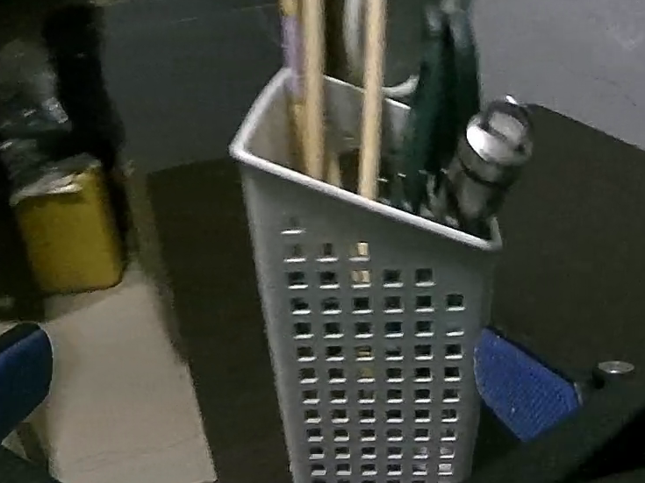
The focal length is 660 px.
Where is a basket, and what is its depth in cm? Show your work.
Location: (375, 296)
Endpoints: (263, 306), (493, 263)
Span in the image = √((493 − 263)² + (306 − 263)²) = 234 px
Physical span ≈ 7.4 cm
Distance from the camera = focal length × physical span ÷ span in the image = 660 × 7.4 ÷ 234 = 20.9 cm
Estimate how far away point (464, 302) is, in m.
0.20
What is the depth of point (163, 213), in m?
0.58
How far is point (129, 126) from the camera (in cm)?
129.4
